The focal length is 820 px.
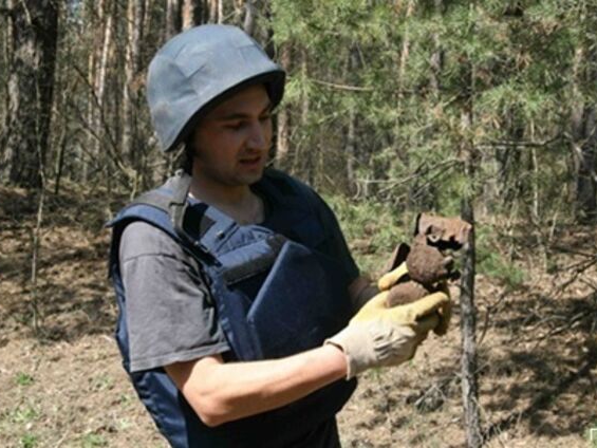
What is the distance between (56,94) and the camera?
9.27 meters

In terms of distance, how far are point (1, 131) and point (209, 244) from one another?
29.5 ft

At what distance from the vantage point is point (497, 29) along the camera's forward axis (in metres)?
4.42

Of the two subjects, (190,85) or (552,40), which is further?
(552,40)

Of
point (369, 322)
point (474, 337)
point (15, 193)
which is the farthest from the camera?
point (15, 193)

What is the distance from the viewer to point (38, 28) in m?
9.32

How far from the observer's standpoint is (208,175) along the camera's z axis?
2.00 m

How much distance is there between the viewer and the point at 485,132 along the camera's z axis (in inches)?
185

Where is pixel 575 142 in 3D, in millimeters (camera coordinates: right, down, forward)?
(1738, -514, 5142)

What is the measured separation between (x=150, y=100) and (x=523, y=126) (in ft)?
11.9

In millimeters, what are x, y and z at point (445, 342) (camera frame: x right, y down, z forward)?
(1284, 1039, 7169)

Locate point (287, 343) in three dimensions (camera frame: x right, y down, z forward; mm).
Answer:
(-24, 276, 1893)

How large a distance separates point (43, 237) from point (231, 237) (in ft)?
25.3

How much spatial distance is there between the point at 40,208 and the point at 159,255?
17.8 feet

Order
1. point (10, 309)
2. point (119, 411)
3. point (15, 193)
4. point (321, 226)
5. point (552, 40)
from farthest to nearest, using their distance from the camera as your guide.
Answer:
point (15, 193) > point (10, 309) > point (119, 411) > point (552, 40) > point (321, 226)

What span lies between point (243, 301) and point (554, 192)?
4.24m

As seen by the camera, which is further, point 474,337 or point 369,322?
point 474,337

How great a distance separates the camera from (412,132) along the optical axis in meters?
4.79

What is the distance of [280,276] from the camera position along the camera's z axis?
6.25 feet

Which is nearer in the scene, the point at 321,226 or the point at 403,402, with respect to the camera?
the point at 321,226

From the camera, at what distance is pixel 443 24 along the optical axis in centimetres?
455

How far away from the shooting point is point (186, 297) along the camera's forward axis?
1714 mm

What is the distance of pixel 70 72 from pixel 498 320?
5.68m
